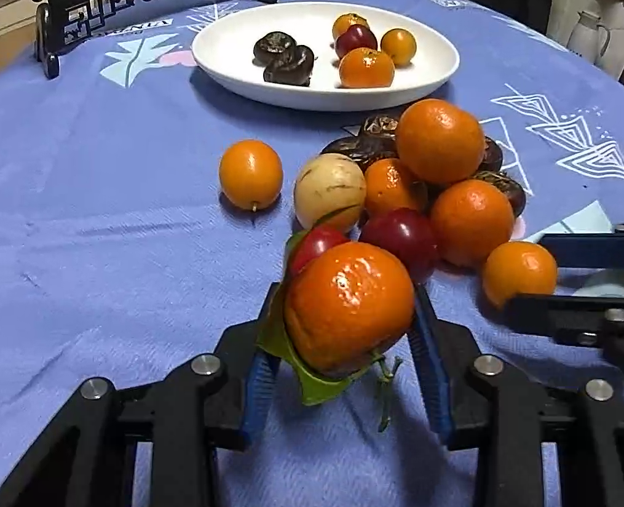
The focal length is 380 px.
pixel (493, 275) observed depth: 15 centimeters
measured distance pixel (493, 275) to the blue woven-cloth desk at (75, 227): 23 centimeters
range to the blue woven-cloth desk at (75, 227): 20 centimeters
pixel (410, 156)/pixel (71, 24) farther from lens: pixel (71, 24)
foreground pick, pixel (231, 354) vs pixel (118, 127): pixel (231, 354)
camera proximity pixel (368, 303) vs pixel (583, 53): pixel (368, 303)
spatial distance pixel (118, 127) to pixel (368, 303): 27 centimeters
